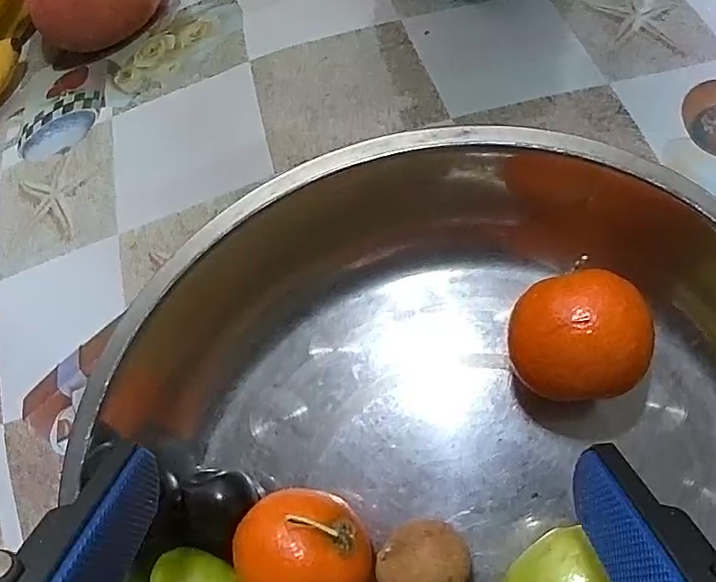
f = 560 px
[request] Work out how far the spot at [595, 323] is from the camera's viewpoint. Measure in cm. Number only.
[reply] 12.7
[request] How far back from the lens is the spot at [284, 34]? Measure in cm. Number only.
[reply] 22.2
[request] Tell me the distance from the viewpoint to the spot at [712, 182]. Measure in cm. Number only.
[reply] 16.8
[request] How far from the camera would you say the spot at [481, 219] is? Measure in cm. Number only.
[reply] 16.6
